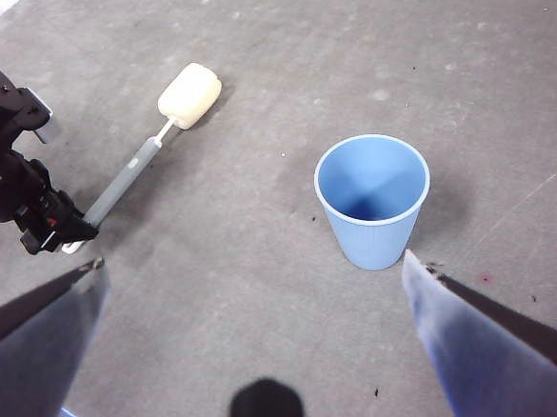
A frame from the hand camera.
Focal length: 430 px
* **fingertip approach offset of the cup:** 23.0 centimeters
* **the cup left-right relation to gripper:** Right
